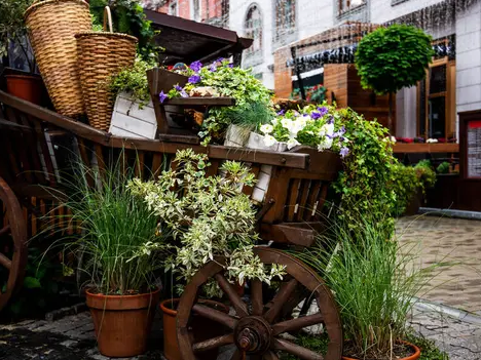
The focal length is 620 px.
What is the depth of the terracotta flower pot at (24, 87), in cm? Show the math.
Opposite edges: (6, 81), (42, 92)
Real span ≈ 28.1 cm
Apparent span = √((42 - 6)² + (92 - 81)²) = 38 px
Distance = focal length × real span / apparent span = 620 × 28.1 / 38 = 458.5 cm
